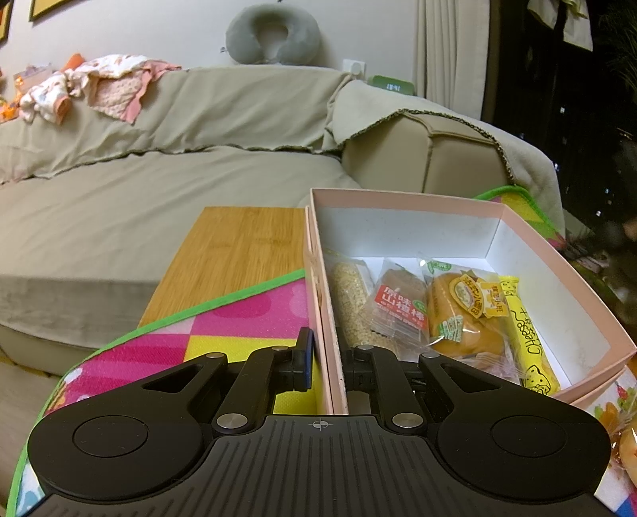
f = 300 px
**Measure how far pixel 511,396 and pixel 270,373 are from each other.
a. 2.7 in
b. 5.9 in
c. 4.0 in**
a.

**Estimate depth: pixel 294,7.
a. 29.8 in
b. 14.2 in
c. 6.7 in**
a.

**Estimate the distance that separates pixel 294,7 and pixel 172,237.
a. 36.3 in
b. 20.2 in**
a.

